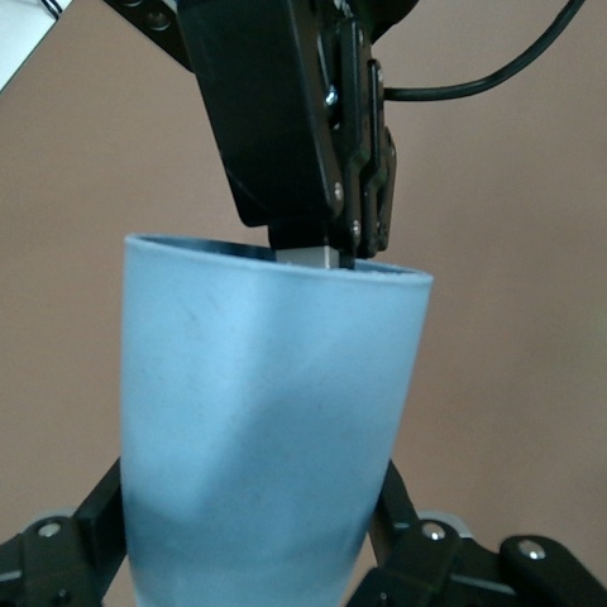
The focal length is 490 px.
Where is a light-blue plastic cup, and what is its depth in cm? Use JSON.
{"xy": [264, 373], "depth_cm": 10.0}
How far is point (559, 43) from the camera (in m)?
0.759
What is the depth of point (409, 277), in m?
0.108
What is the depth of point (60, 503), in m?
0.549
